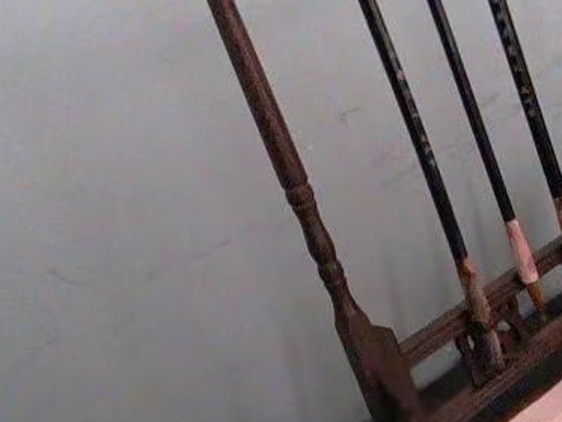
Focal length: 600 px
What's the range from the camera to the surface at 372,11 (inches)? Reply in plain English.
That's 10.8 in.
I'd like the distance from the camera to the surface at 433,103. Measure in inches. Reply in plain English.
The depth is 16.9 in.
Measured from the camera, is the surface at 20,73 farther than the surface at 491,267?
no
the camera and the surface at 507,302 more than 5 in apart?
yes
Find out if the surface at 253,299 is farther than 30 in from the camera
no
Can you tell how far the surface at 131,115 is from the camera (inches)? Reply in plain English.
Depth: 13.9 in.
What is the direct line distance between the surface at 20,73 and the surface at 253,299 (inches)? Reply in plain English.
They're about 7.8 in apart.
